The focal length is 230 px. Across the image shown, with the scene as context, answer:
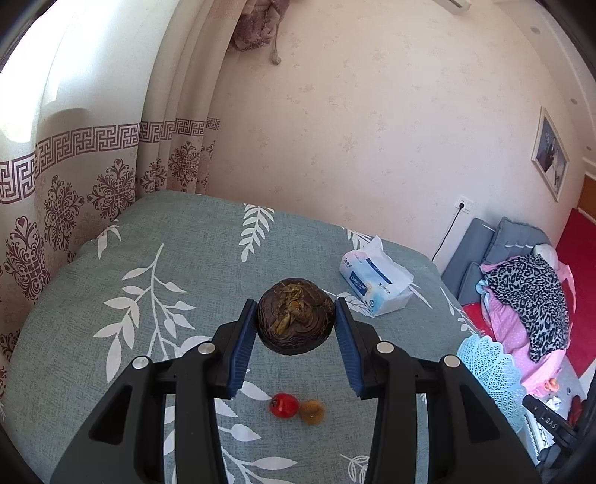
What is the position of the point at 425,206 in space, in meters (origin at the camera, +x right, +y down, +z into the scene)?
(0.782, -0.240, 1.205)

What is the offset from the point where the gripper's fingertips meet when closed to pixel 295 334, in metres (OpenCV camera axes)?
(0.000, 0.007, -0.028)

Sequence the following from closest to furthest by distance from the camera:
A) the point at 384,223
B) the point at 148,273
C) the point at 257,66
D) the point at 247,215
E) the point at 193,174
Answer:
1. the point at 148,273
2. the point at 247,215
3. the point at 193,174
4. the point at 257,66
5. the point at 384,223

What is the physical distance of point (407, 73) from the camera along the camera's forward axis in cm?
80.9

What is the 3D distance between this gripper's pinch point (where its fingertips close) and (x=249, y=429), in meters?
0.15

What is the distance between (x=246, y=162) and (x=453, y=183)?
1.21m

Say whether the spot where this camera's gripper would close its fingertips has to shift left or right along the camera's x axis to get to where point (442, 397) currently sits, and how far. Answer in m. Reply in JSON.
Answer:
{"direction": "right", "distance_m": 0.046}

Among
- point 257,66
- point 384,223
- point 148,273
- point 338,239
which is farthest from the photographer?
point 384,223

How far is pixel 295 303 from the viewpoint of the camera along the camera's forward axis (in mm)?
107

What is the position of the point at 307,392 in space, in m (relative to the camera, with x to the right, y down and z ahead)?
(0.014, 0.166, 0.221)

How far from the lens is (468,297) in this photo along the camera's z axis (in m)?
1.23

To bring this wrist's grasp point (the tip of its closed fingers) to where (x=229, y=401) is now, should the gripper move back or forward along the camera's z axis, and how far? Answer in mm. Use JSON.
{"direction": "forward", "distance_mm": 56}

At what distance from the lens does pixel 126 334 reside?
191 mm

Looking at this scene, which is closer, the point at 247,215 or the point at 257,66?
the point at 247,215

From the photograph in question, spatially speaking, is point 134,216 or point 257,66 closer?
point 134,216

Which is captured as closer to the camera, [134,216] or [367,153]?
[134,216]

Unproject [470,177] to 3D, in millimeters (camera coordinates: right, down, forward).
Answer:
(1129, -445, 1113)

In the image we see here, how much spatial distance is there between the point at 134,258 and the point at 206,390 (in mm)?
317

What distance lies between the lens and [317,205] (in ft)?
3.81

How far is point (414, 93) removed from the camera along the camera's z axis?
2.843ft

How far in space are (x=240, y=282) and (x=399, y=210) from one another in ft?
3.74

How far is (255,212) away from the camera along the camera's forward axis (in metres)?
0.48

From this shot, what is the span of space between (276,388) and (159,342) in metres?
0.14

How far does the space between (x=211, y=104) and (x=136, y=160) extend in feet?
1.86

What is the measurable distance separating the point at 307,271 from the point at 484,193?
5.144 feet

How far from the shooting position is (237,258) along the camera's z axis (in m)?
0.38

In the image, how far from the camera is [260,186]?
1.09 metres
